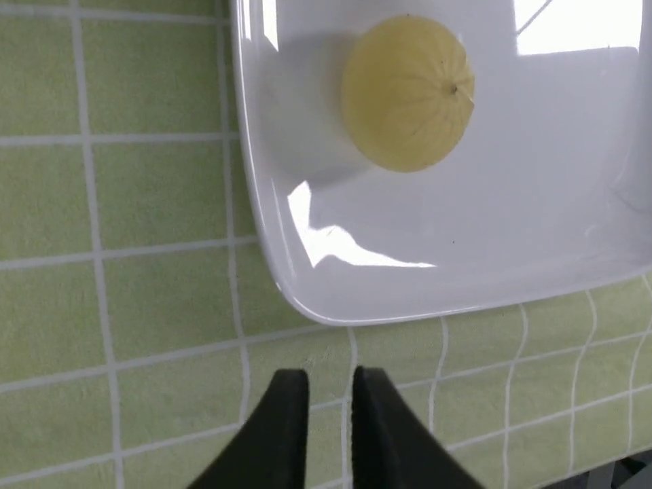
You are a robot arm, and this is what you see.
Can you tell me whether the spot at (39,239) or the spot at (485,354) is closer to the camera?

The spot at (39,239).

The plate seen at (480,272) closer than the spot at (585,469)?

Yes.

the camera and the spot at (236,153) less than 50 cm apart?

Yes.

